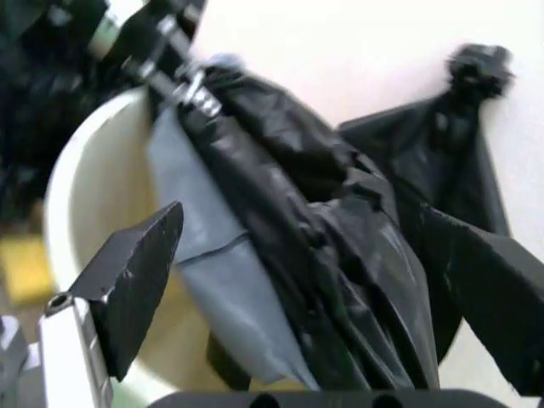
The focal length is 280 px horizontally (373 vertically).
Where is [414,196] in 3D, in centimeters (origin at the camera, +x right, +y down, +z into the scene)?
(23.5, -1.1, 44.4)

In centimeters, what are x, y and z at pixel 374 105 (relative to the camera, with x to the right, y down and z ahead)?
(18.9, -13.4, 49.4)

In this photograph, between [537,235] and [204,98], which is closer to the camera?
[204,98]

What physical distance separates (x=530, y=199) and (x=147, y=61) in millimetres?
501

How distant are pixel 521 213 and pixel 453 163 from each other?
0.10 m

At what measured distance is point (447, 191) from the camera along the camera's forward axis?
0.41 metres

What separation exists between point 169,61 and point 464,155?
0.41 meters

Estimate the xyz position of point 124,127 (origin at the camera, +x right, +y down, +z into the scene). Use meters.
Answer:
(-0.118, -0.048, 0.225)

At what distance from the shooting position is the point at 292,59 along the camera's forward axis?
1.900 feet

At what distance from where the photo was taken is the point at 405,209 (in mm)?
450

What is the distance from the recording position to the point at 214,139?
223mm

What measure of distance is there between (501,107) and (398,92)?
0.473 ft

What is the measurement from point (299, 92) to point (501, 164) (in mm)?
349

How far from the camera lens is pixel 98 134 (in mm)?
199

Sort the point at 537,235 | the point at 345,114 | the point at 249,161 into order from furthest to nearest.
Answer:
1. the point at 345,114
2. the point at 537,235
3. the point at 249,161

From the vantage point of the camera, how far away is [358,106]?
0.51 meters

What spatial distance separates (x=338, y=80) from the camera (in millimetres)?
528

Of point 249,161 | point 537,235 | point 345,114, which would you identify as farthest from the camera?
point 345,114

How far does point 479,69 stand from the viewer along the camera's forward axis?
37.4 centimetres

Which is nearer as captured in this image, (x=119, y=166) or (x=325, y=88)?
(x=119, y=166)

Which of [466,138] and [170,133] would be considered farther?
[466,138]

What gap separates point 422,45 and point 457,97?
100mm

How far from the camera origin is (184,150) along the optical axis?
227 mm
